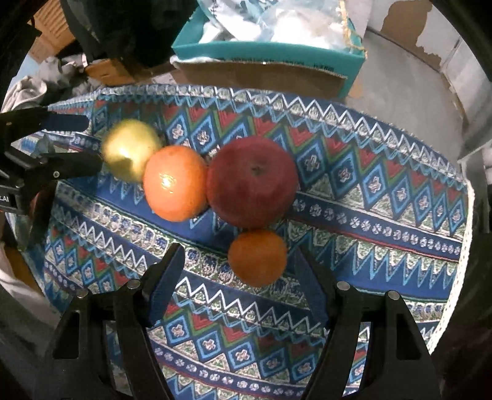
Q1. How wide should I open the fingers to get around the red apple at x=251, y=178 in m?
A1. 0.064

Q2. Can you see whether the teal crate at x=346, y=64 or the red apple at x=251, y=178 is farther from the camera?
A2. teal crate

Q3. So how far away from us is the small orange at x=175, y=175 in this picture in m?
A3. 0.129

